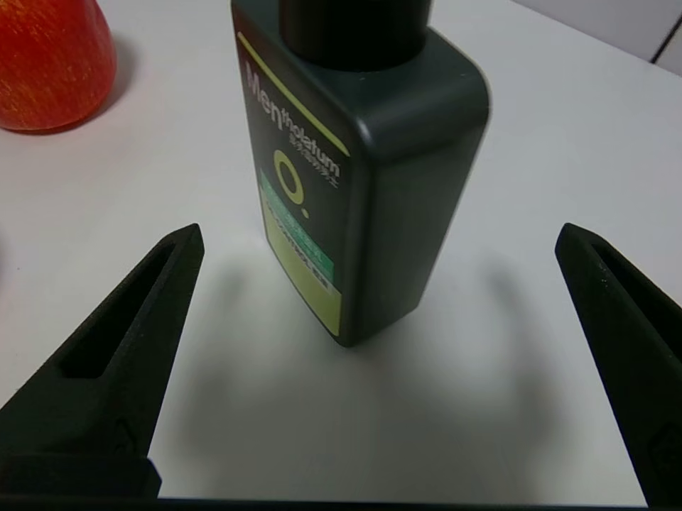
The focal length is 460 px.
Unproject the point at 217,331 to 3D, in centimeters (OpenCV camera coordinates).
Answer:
(-4.6, 2.9, 17.2)

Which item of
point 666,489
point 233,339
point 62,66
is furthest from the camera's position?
point 62,66

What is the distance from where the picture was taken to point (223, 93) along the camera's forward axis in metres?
0.26

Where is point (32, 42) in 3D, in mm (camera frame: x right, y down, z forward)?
(-127, -88, 188)

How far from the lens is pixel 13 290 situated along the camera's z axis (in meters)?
0.18

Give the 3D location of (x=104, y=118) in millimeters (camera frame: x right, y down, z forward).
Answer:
(-123, -71, 238)

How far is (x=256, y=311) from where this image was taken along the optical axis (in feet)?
0.58

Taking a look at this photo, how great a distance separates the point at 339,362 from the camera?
0.17 m

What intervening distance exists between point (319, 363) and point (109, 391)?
10.3 centimetres

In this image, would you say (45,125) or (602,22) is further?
(602,22)

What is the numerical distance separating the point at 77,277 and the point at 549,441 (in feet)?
0.61

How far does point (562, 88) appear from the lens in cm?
27.5

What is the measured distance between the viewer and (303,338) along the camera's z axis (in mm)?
172

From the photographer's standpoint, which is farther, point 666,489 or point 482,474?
point 482,474

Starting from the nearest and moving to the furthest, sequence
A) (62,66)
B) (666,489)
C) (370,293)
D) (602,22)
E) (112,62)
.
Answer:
1. (666,489)
2. (370,293)
3. (62,66)
4. (112,62)
5. (602,22)

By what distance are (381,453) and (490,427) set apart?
0.128 feet

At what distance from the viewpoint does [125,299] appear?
0.09m

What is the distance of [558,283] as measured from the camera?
0.19 m

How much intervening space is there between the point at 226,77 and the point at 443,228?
0.19 metres

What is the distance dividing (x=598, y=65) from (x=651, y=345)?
27.6cm

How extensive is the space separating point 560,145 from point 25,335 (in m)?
0.26

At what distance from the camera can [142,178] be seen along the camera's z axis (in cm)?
21.5

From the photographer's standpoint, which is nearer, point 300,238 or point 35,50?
point 300,238
